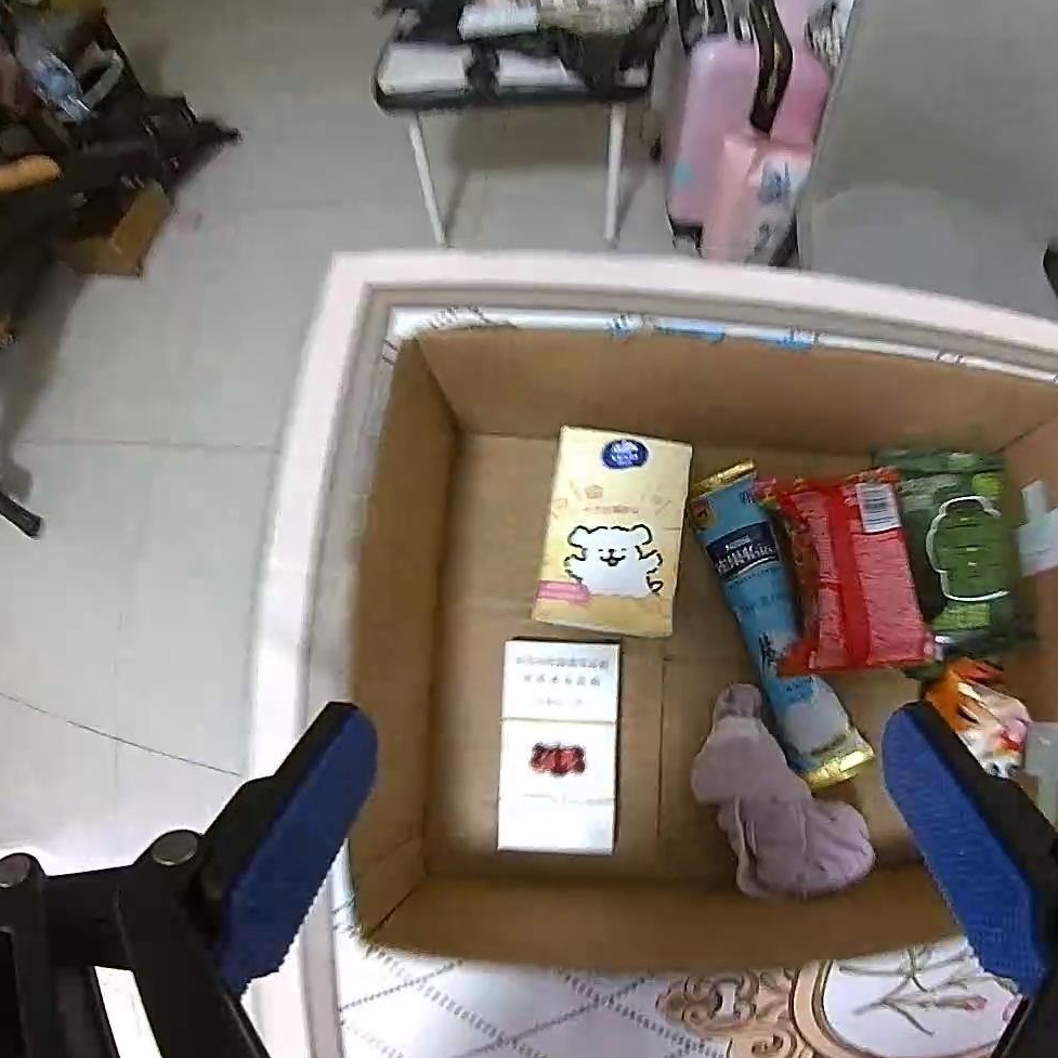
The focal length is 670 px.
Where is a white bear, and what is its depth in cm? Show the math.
Position in the image: (614, 539)
Edges: (564, 560), (661, 560)
Span in the image = 661 - 564 = 97 px
True span ~ 4.4 cm
Distance from the camera = focal length * true span / span in the image = 670 * 4.4 / 97 = 30.4 cm
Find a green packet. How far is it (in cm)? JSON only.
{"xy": [968, 551], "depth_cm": 31.3}
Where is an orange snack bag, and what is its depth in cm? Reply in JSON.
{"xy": [979, 714], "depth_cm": 28.6}
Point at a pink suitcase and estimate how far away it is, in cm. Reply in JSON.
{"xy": [741, 140], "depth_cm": 88.8}
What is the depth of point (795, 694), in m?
0.321
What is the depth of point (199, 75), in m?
1.401
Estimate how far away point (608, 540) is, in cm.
30.7
